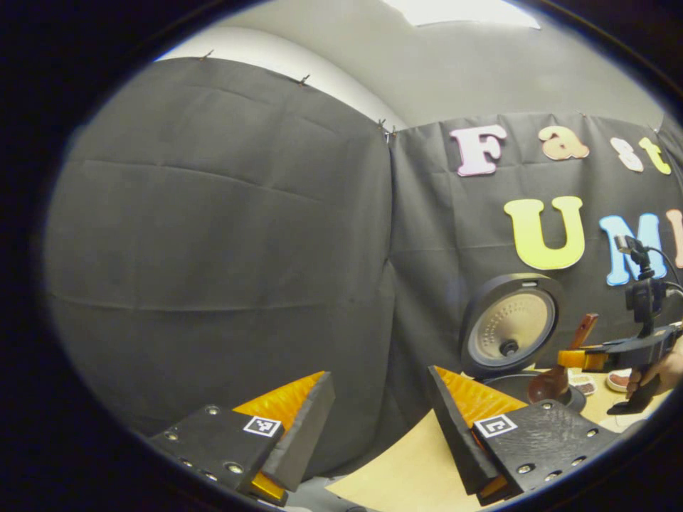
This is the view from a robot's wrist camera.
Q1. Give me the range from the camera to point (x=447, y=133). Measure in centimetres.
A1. 99.8cm

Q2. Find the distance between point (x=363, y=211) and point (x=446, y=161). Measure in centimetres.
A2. 54.2cm

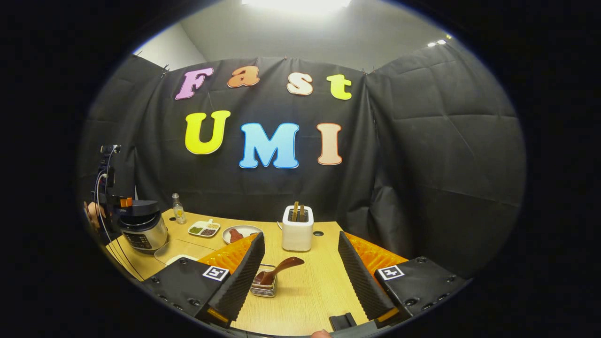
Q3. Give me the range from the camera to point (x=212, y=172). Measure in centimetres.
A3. 86.0cm

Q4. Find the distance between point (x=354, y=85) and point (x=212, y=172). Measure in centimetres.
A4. 135.7cm

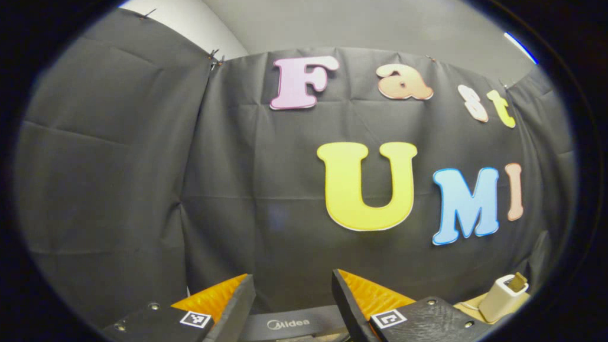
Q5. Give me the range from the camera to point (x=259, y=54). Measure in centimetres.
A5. 85.5cm

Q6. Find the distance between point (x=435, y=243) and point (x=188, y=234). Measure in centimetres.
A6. 95.3cm

